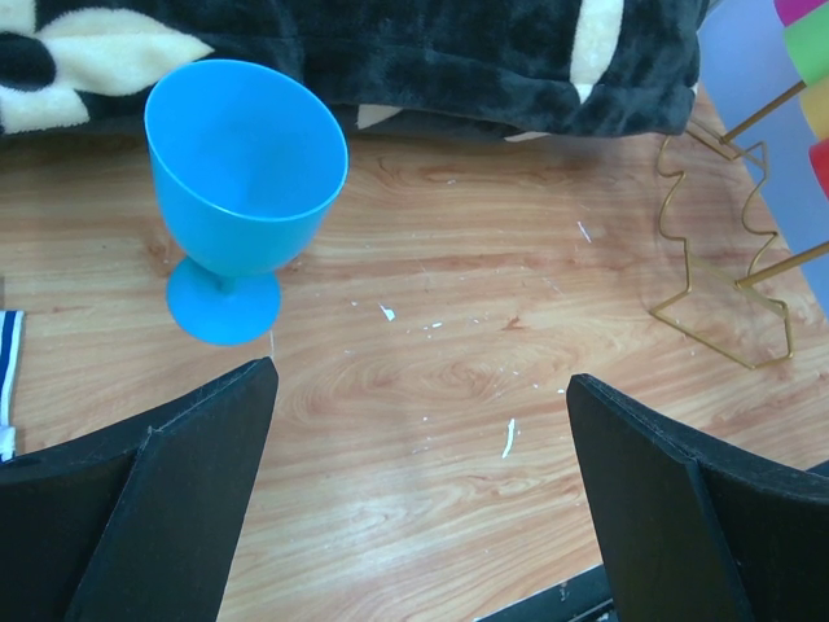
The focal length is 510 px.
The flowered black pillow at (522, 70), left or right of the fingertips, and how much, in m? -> 0.07 right
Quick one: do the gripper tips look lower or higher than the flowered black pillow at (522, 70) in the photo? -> lower
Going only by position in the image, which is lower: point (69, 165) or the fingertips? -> the fingertips
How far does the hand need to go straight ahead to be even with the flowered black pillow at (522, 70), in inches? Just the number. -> 11
